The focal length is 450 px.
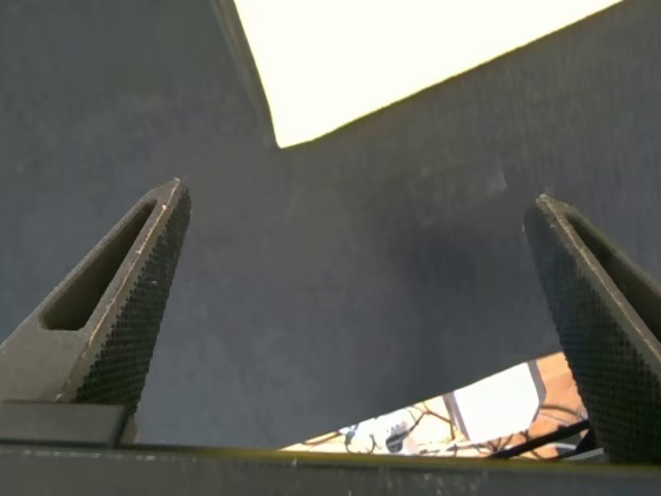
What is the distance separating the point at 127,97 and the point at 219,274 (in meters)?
0.134

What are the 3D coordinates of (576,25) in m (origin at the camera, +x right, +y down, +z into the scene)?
(0.147, -0.133, 0.268)

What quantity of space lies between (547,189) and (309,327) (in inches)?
7.40

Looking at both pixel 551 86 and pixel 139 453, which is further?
pixel 551 86

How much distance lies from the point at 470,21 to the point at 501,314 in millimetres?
194

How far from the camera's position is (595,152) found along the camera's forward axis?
0.287 meters

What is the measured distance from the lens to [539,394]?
0.340 meters

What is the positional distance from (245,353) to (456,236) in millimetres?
177

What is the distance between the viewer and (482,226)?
0.303 m

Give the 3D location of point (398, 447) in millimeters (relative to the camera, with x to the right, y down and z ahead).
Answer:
(54, 159, 356)

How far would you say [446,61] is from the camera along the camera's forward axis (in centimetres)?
26.9

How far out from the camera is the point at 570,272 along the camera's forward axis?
9.9cm

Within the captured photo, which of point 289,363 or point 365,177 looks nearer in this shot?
point 365,177

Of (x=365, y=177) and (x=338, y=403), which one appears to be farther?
(x=338, y=403)

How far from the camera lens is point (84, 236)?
0.315 meters

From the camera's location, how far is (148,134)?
0.961 feet

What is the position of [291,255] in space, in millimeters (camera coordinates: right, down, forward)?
(-28, 5, 314)

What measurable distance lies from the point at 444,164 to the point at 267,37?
0.137m

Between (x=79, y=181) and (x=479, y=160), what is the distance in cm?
27.3

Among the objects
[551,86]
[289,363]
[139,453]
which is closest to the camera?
[139,453]

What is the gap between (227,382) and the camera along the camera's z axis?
0.345 meters

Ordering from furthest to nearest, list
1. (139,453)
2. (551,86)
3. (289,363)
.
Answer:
(289,363), (551,86), (139,453)

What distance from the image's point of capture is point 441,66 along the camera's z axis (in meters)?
0.270
